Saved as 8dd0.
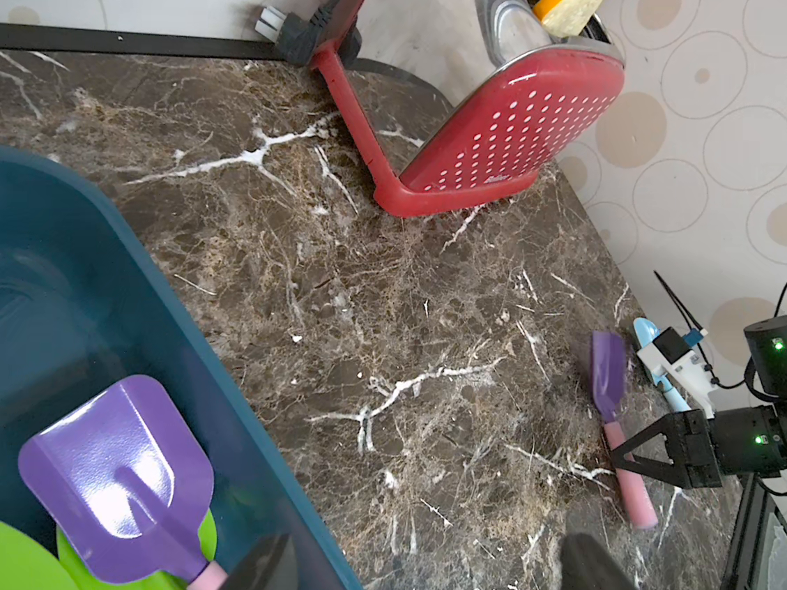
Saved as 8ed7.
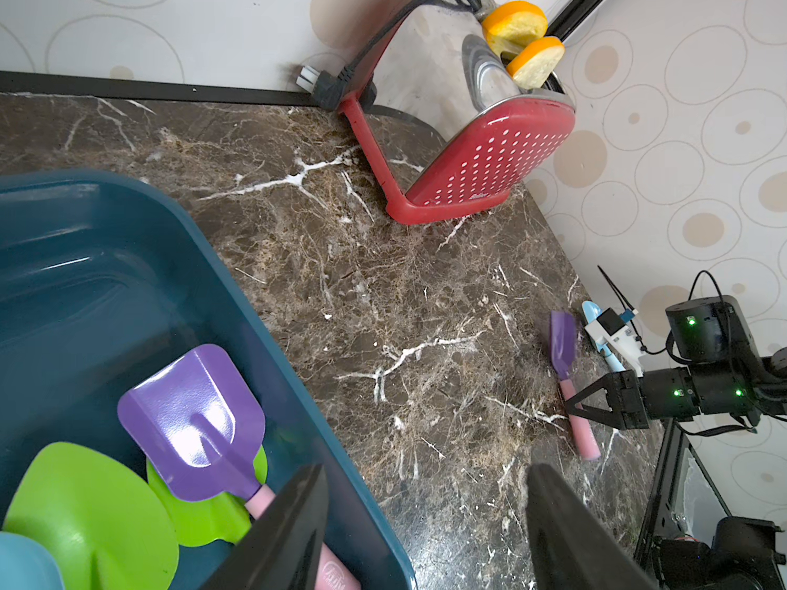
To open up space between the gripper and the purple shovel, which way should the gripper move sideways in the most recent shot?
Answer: Right
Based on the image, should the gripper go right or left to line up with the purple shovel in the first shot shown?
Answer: Left
